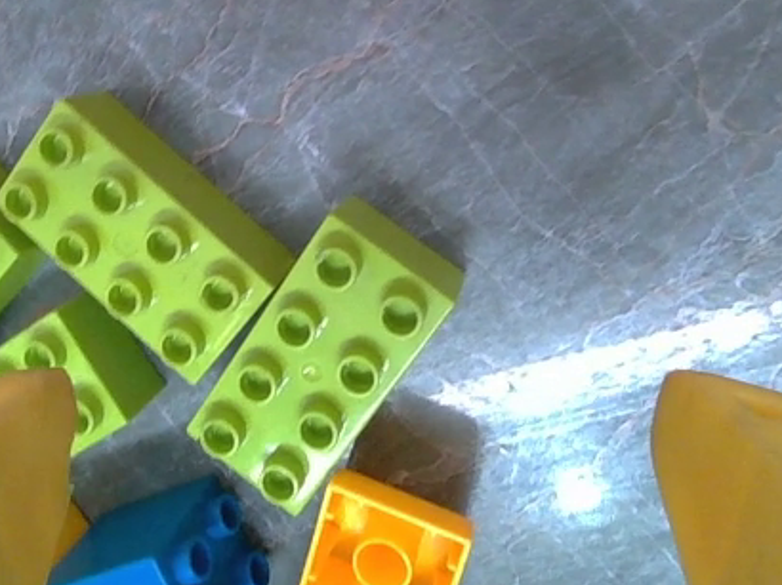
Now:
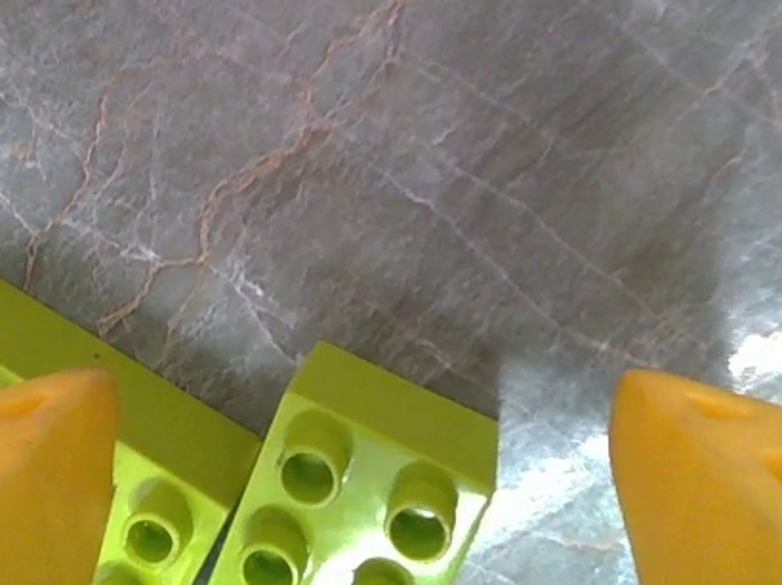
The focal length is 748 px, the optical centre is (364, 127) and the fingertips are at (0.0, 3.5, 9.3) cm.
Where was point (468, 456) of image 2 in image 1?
[442, 279]
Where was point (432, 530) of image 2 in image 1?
[408, 321]
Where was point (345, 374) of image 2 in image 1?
[368, 215]
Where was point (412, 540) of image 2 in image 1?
[394, 324]
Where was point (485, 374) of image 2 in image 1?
[463, 238]
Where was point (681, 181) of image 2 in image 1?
[626, 130]
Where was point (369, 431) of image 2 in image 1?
[380, 251]
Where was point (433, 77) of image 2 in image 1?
[471, 23]
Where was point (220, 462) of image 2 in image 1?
[269, 259]
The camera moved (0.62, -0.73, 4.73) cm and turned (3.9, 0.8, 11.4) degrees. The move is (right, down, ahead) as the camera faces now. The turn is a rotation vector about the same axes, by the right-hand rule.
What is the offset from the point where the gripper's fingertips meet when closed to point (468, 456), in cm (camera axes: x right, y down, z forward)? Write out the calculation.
In image 1: (442, 279)
Lens distortion: small
Without the rotation = (442, 279) rotated by (-3.9, -0.8, -11.4) degrees = (467, 314)
Shift in y = 314 − 456 = -142 px
Pixels from centre = 314 − 127 = 187 px
Depth = (focal length × move down − pixels from centre × move ahead) ÷ shift = (748 × (-0.73) − 187 × 4.73) ÷ (-142) = (-546.04 − 884.51) ÷ (-142) = -1430.55 ÷ (-142) = 10.1 cm
Right of the camera = (x − centre x) × depth ÷ focal length = (468 − 364) × 10.1 ÷ 748 = 1.4 cm
Down from the camera = (y − centre y) × depth ÷ focal length = (456 − 127) × 10.1 ÷ 748 = 4.4 cm
Offset = (right, down, depth) − fingertips = (1.4, 4.4, 10.1) − (0.0, 3.5, 9.3) = (1.4, 0.9, 0.8) cm
Between the fingers? maybe
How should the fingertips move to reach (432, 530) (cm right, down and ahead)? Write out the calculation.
In image 1: (408, 321)
Lens distortion: small
Without the rotation = (408, 321) rotated by (-3.9, -0.8, -11.4) degrees = (442, 364)
Shift in y = 364 − 530 = -166 px
Pixels from centre = 364 − 127 = 237 px
Depth = (focal length × move down − pixels from centre × move ahead) ÷ shift = (748 × (-0.73) − 237 × 4.73) ÷ (-166) = (-546.04 − 1121.01) ÷ (-166) = -1667.05 ÷ (-166) = 10.0 cm
Right of the camera = (x − centre x) × depth ÷ focal length = (432 − 364) × 10.0 ÷ 748 = 0.9 cm
Down from the camera = (y − centre y) × depth ÷ focal length = (530 − 127) × 10.0 ÷ 748 = 5.4 cm
Offset = (right, down, depth) − fingertips = (0.9, 5.4, 10.0) − (0.0, 3.5, 9.3) = (0.9, 1.9, 0.7) cm
Between the fingers? no
